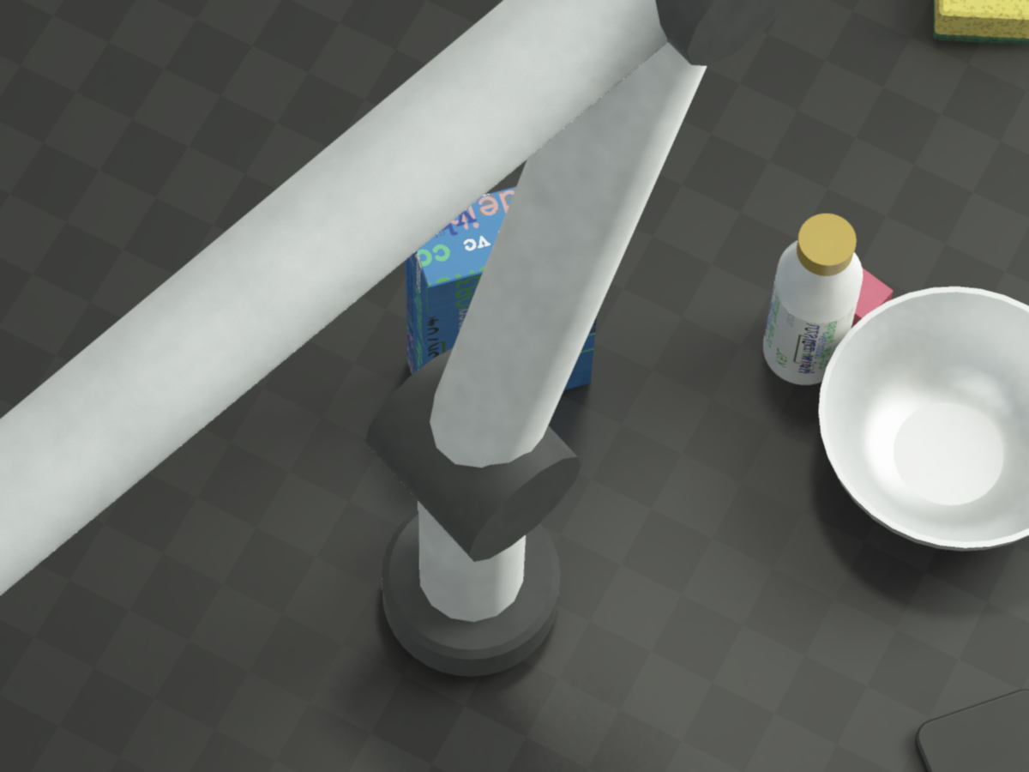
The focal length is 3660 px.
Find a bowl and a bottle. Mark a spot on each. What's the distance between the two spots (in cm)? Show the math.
Bowl: at (935, 417), depth ~ 200.9 cm
Bottle: at (813, 299), depth ~ 192.7 cm
Difference across the image ~ 9.6 cm
Depth difference = 200.9 - 192.7 = 8.2 cm
Straight-line distance = sqrt(difference across the image**2 + depth difference**2) = sqrt(9.6**2 + 8.2**2) = 12.6 cm
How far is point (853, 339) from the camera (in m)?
1.97
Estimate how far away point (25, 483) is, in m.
1.47
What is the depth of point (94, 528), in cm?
197.8
